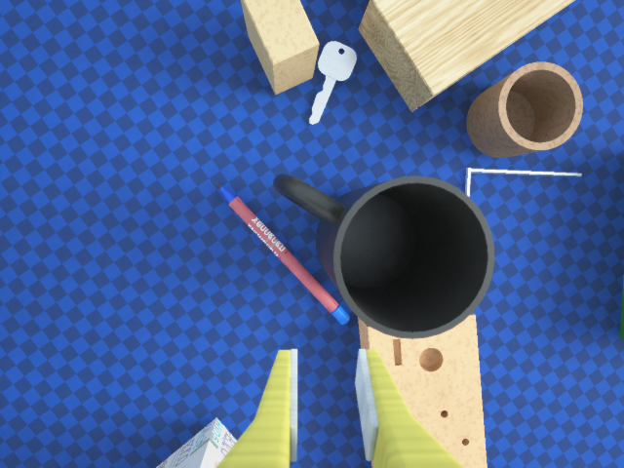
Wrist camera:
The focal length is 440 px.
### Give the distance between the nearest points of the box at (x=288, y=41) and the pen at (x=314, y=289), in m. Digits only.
0.070

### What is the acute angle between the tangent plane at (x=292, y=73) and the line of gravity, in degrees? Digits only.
0

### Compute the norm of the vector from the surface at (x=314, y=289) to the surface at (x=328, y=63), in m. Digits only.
0.149

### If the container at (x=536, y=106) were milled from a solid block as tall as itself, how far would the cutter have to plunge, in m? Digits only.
0.040

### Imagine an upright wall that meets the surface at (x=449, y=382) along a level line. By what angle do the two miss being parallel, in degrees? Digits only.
90

